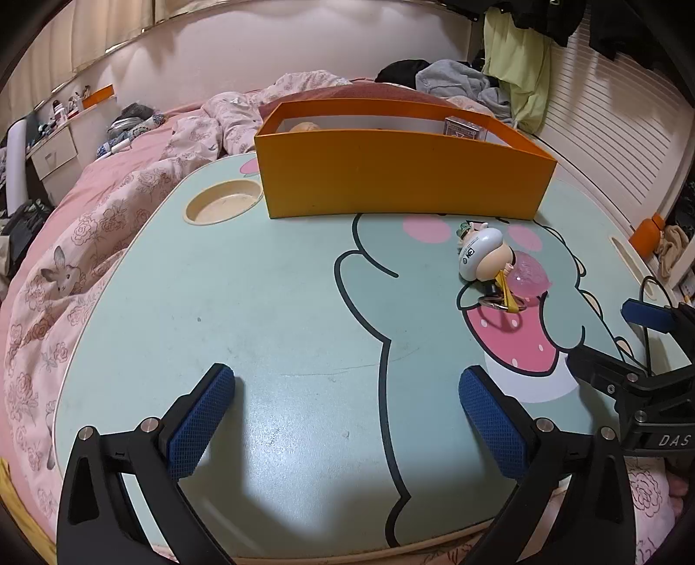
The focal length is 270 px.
**Question:** Compute the depth of pixel (x=307, y=260) in camera coordinates. Answer in centimetres. No need to be exact.
**Answer:** 16 centimetres

**Question:** Depth-wise, which is further back, pixel (x=482, y=271) or pixel (x=348, y=149)?
**Answer:** Pixel (x=348, y=149)

**Question:** What's the distance to pixel (x=154, y=240) from the camera position in centimetres? No need to be exact.
**Answer:** 18 centimetres

**Question:** What's the depth to pixel (x=442, y=376) in centimetres? No need to be exact.
**Answer:** 11 centimetres

**Question:** Between pixel (x=241, y=149) and pixel (x=250, y=337), what's closest to the camera?
**Answer:** Pixel (x=250, y=337)

**Question:** Q: distance between pixel (x=241, y=149) and pixel (x=442, y=376) in centimetres? No need to be exact.
**Answer:** 50 centimetres

